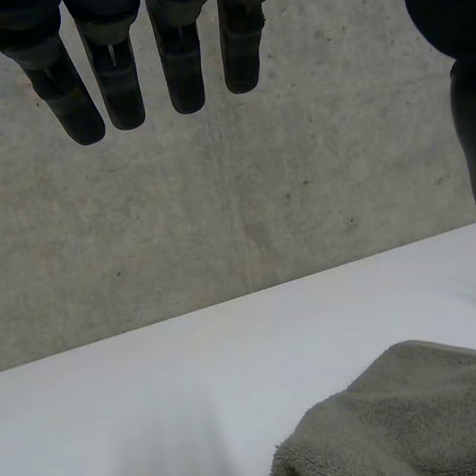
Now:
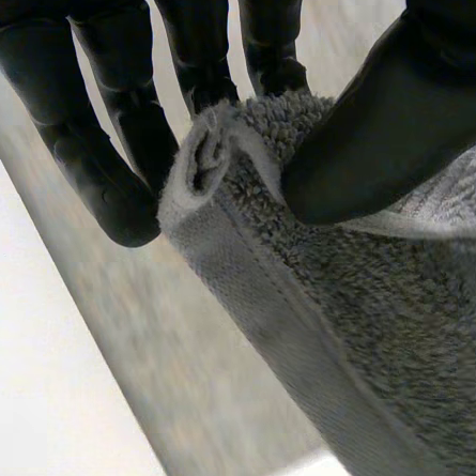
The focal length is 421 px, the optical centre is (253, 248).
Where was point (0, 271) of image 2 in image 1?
out of view
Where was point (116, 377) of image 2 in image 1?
out of view
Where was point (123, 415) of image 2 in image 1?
out of view
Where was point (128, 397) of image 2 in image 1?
out of view
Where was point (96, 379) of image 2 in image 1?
out of view
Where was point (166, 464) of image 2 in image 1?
out of view
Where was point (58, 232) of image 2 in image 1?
out of view
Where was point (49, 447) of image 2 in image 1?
out of view
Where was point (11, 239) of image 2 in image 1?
out of view
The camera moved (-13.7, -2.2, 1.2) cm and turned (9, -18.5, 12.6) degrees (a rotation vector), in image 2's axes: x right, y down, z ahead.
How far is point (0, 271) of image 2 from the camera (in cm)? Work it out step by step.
In image 1: out of view, so can't triangulate
Depth ≈ 61.7 cm
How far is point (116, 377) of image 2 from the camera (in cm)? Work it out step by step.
In image 1: out of view, so can't triangulate
Depth ≈ 68.0 cm
